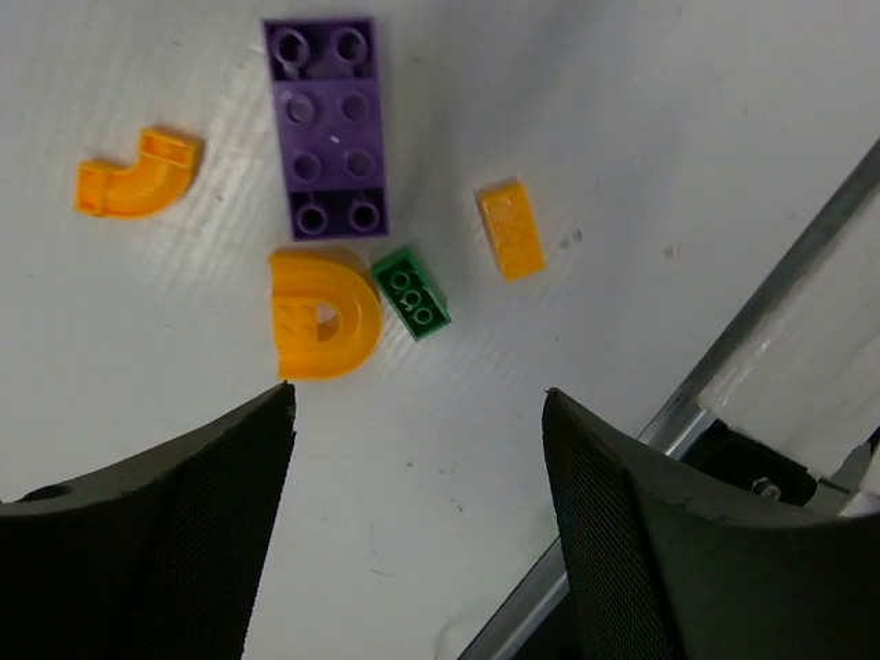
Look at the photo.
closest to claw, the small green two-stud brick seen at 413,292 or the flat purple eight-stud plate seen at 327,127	The small green two-stud brick.
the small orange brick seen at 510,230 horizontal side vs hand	Right.
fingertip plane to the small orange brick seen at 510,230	6.9 cm.
